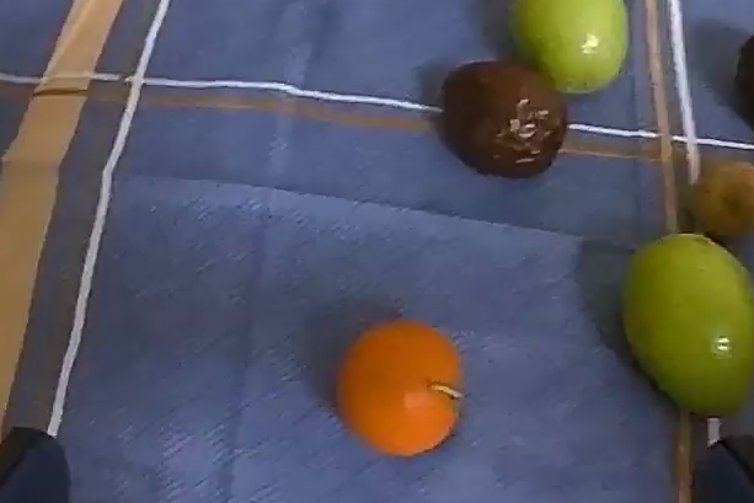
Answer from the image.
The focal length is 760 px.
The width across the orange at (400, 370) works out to 3.1 cm.
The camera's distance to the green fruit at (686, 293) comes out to 18.9 cm.
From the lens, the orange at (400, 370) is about 18.7 cm away.
